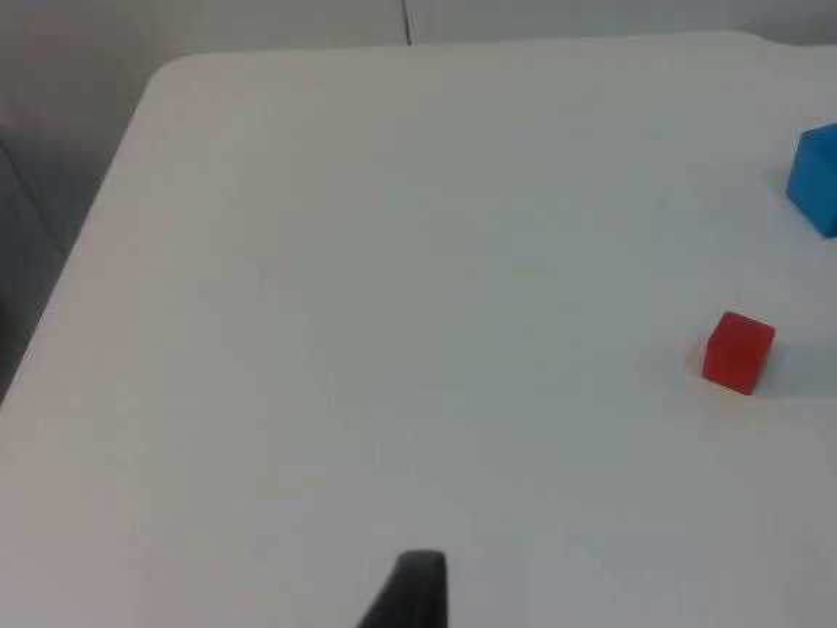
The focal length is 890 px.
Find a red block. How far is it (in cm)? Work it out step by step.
Location: (737, 352)
Endpoints: (723, 387), (750, 318)
Size in pixels = √((750 − 723)² + (387 − 318)²) = 74 px
Physical size ≈ 4.1 cm
Distance = focal length × physical size / size in pixels = 890 × 4.1 / 74 = 49.3 cm
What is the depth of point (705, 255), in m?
0.56
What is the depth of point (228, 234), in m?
0.61
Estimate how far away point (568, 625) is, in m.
0.41
